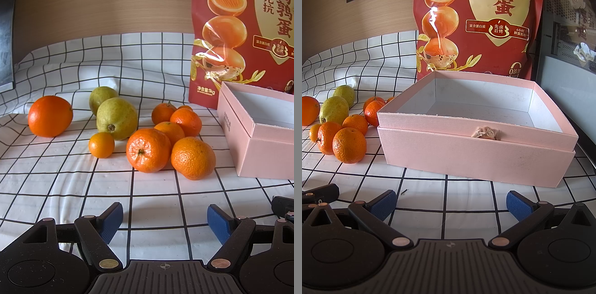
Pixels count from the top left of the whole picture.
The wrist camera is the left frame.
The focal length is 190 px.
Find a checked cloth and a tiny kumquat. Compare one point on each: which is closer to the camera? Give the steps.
Checked cloth: pixel (37, 188), depth ≈ 18.3 cm
Tiny kumquat: pixel (101, 144), depth ≈ 21.6 cm
Depths: 18.3 < 21.6
Answer: checked cloth
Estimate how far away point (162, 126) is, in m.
0.23
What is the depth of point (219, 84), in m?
0.34
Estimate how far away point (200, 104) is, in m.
0.40
